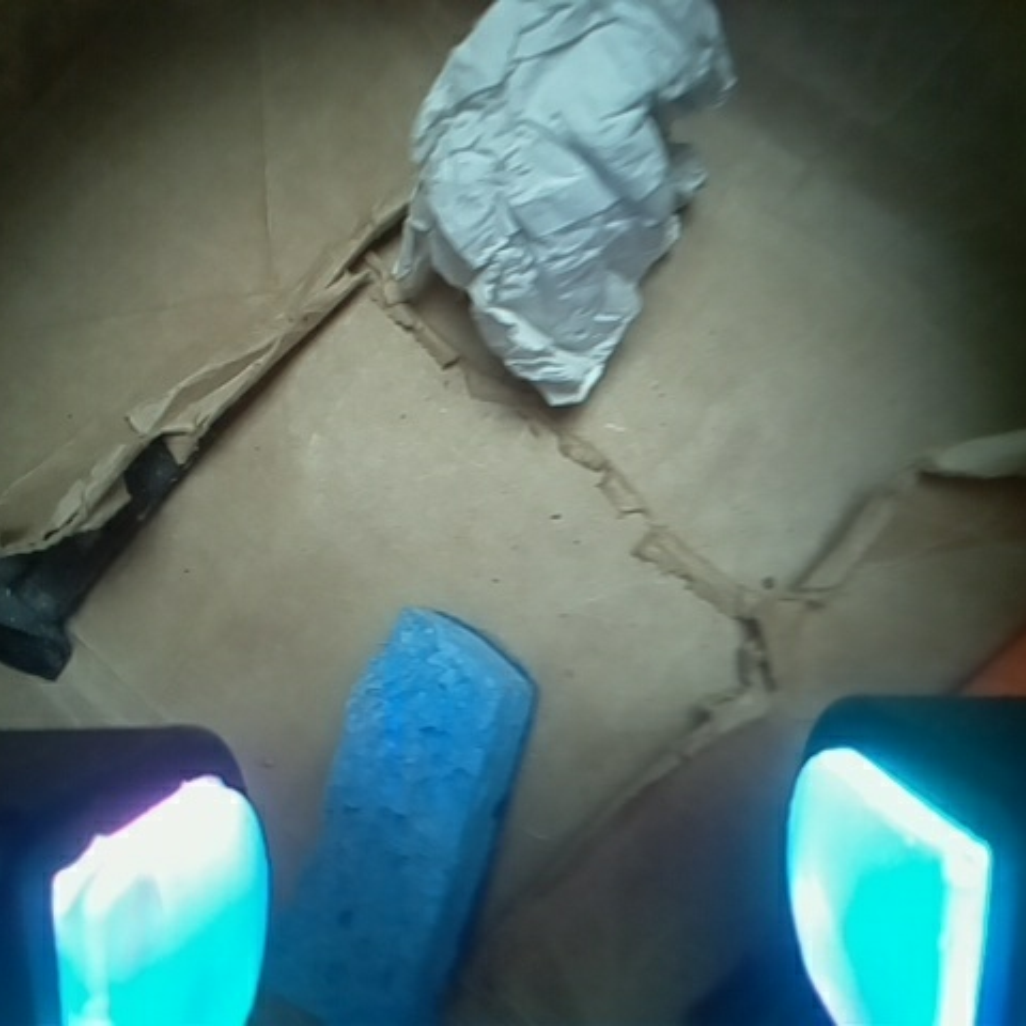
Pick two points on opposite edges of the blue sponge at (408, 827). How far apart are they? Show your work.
Physical size: about 2.8 cm
Edges: (325, 800), (490, 854)
Size in pixels = sqrt((490 - 325)^2 + (854 - 800)^2) = 174 px
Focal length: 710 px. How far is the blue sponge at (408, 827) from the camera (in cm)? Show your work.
Distance from the camera = focal length * physical size / size in pixels = 710 * 2.8 / 174 = 11.4 cm
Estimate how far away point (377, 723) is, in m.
0.11
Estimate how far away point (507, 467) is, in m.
0.14
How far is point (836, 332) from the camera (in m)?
0.13
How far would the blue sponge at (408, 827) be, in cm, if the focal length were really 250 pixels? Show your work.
Distance from the camera = focal length * physical size / size in pixels = 250 * 2.8 / 174 = 4.0 cm
